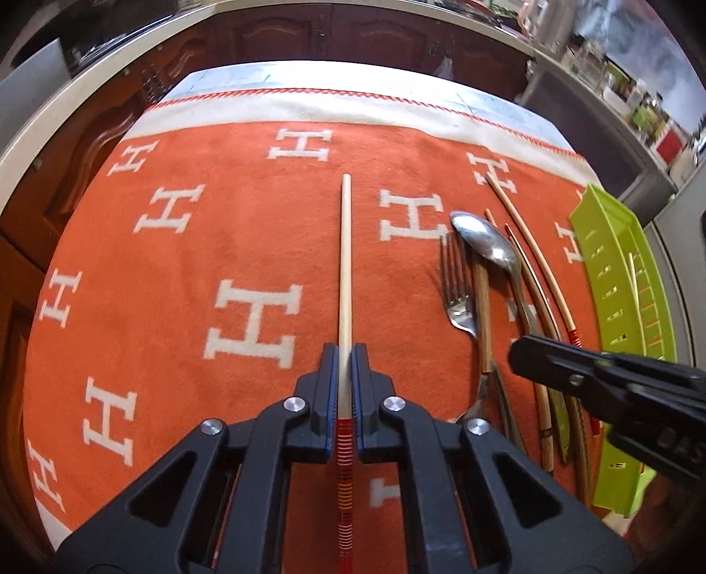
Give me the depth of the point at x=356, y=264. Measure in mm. 156 millimeters.
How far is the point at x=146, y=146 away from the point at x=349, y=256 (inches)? 9 inches.
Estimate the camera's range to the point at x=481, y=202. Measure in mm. 192 millimeters.
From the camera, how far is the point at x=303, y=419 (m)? 0.08 meters.
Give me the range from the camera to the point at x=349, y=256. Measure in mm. 154 millimeters.
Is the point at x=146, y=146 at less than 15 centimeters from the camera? Nope.
